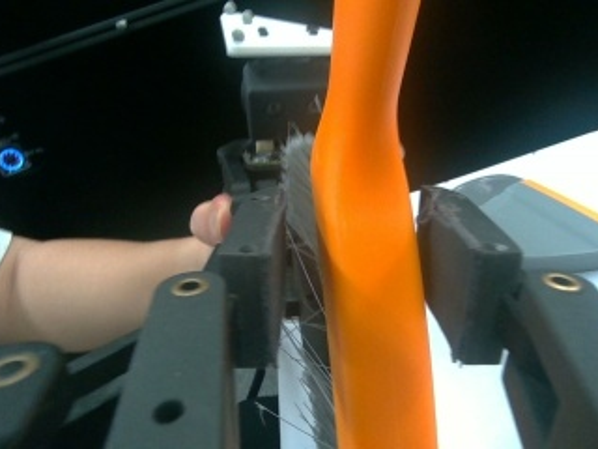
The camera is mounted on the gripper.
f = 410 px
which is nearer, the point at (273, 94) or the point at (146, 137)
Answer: the point at (273, 94)
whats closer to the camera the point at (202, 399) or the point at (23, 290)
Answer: the point at (202, 399)
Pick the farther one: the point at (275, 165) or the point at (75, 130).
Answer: the point at (75, 130)
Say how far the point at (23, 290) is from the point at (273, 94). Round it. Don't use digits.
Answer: twelve inches
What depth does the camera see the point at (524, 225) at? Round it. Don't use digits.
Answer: fifteen inches
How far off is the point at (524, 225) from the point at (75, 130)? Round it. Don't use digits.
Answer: thirty-nine inches
